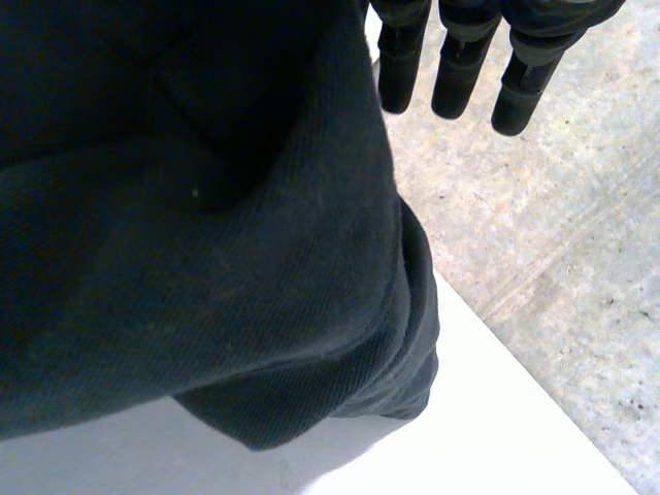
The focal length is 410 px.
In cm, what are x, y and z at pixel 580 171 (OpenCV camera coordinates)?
(38.7, -11.0, 61.4)

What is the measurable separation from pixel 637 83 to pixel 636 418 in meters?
0.469

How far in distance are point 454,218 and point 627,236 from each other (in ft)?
0.837

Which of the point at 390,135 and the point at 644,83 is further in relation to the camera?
the point at 390,135

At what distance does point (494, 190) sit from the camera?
2.265 feet

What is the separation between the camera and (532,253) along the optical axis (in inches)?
24.84

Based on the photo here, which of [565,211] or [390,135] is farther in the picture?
[390,135]

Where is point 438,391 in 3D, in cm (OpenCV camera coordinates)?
(8.6, 11.3, 31.0)

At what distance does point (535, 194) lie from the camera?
2.122 ft

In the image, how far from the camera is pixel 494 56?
2.449ft

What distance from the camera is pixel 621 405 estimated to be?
52.1 centimetres

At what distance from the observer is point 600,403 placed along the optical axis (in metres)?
0.535

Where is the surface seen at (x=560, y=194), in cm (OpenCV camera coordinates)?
(36.2, -7.7, 62.4)

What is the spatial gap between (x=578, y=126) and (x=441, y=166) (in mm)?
225

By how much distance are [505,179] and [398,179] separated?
21.0cm

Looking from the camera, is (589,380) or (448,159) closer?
(589,380)

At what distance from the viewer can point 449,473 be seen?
0.234 m

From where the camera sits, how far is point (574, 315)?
0.576 meters

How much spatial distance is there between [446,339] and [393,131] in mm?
548

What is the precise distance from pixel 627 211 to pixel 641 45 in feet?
0.845

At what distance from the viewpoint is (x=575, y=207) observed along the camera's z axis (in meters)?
0.607
